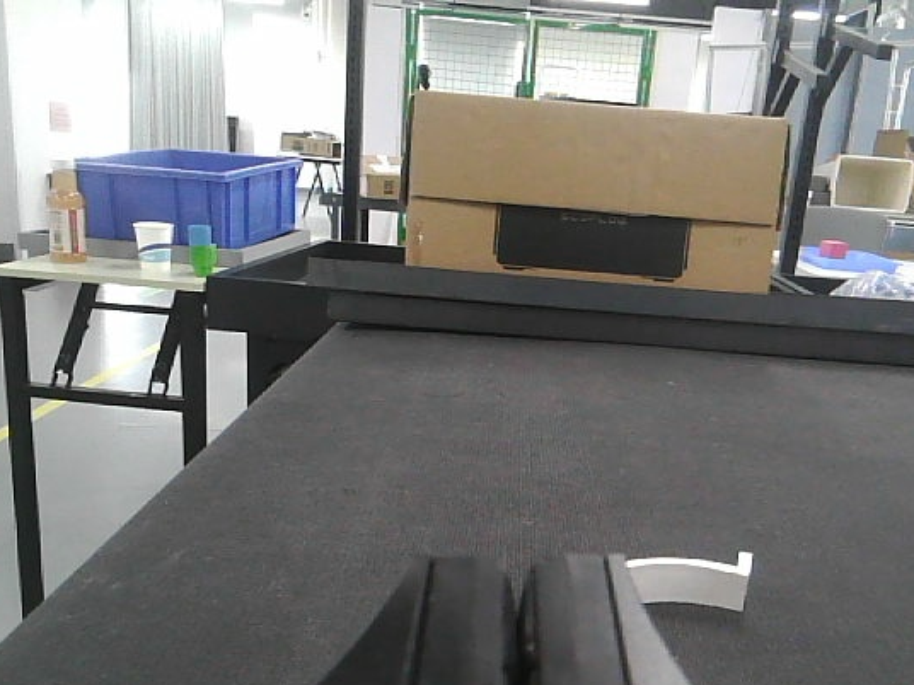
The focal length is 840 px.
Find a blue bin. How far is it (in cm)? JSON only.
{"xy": [190, 195], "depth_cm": 152.5}
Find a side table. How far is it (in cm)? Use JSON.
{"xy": [45, 266], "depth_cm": 142.9}
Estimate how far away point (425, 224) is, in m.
1.020
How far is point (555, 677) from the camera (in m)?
0.085
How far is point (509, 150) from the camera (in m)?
1.001
